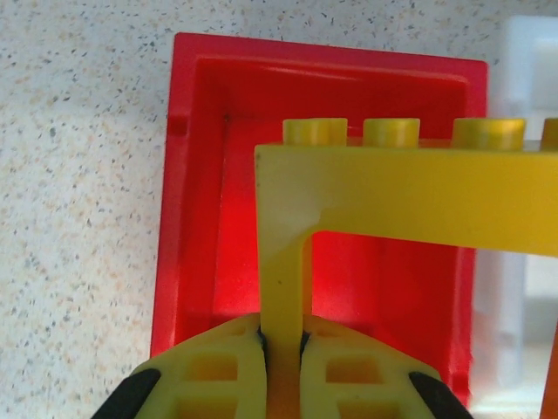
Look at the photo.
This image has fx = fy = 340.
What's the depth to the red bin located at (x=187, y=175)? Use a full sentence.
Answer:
Judging by eye, the red bin located at (x=187, y=175) is 5.0 inches from the camera.
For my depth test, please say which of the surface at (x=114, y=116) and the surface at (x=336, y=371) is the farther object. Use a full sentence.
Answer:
Depth comparison of the surface at (x=114, y=116) and the surface at (x=336, y=371): the farther is the surface at (x=114, y=116).
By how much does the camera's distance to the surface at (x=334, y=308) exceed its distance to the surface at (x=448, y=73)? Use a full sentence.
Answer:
Along the optical axis, the surface at (x=334, y=308) lies beyond the surface at (x=448, y=73) by 3.0 inches.
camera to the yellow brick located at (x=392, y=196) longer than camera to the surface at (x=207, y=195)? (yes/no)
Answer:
No
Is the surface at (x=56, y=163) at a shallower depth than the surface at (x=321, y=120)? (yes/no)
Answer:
No
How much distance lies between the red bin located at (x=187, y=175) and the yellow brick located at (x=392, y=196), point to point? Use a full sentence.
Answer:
The vector from the red bin located at (x=187, y=175) to the yellow brick located at (x=392, y=196) has a length of 3.5 inches.
